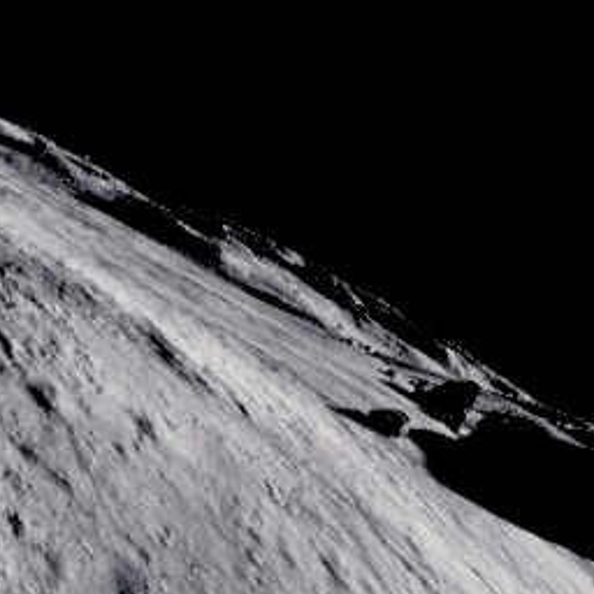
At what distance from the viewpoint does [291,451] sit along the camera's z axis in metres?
23.8

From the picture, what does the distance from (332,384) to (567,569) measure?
16.6 meters

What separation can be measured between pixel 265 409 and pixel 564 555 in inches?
1129

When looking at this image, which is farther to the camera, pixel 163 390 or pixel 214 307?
pixel 214 307

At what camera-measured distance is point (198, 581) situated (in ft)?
38.0

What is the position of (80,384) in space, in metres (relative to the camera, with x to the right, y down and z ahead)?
(-4.82, 1.94, 15.76)

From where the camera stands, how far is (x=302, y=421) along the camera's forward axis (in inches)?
1200

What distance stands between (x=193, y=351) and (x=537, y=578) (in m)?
17.1

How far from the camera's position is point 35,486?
35.1ft

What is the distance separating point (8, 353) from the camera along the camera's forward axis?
571 inches

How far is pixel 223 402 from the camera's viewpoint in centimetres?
2373

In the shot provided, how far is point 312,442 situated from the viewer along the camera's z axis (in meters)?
27.5

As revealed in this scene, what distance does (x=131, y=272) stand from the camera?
53275 mm

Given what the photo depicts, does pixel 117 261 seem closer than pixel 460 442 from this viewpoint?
Yes

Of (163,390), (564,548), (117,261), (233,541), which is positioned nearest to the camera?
(233,541)

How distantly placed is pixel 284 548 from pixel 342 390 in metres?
35.5

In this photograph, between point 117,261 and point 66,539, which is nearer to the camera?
point 66,539

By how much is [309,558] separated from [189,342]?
1593 centimetres

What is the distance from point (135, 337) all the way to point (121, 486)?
11.8 m

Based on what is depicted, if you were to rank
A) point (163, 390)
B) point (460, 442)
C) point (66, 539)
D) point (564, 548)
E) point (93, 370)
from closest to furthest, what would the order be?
point (66, 539) < point (93, 370) < point (163, 390) < point (564, 548) < point (460, 442)

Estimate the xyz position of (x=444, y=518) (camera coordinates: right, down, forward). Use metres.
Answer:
(5.40, 8.77, 31.62)

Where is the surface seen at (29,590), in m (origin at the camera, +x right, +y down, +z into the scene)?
(-3.27, 3.59, 8.61)

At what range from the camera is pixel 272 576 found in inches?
539
